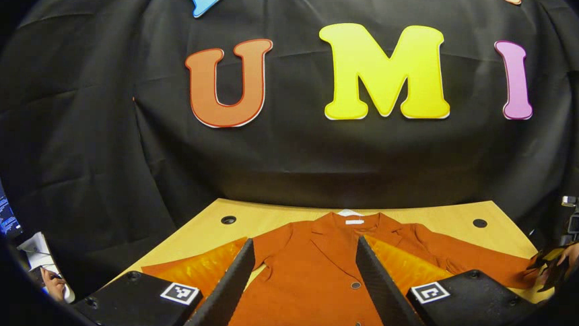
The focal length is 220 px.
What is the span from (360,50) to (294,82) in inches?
7.81

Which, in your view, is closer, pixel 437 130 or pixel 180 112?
pixel 437 130

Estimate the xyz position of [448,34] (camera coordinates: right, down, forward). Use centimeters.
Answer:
(41.2, -38.3, 35.3)

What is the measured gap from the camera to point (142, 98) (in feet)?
2.11

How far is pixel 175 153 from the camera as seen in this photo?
0.73m

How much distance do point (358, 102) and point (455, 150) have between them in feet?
1.01

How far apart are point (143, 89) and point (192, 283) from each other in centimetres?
83.6

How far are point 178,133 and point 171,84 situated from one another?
20.0cm

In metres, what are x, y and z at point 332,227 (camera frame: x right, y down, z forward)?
(0.125, 0.217, 0.601)

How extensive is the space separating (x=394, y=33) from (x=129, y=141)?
3.177ft

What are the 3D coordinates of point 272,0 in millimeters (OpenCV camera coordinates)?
(-68, -554, 474)

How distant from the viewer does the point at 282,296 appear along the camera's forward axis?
0.36 m

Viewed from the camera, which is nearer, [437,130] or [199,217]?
[437,130]

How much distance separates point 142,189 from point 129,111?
352 millimetres

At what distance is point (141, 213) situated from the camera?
2.380ft

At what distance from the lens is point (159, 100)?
646 millimetres

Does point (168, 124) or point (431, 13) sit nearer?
point (431, 13)

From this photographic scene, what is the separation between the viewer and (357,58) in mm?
453

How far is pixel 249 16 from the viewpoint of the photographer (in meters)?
0.51

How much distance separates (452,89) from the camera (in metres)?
0.40

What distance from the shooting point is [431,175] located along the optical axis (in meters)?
0.51
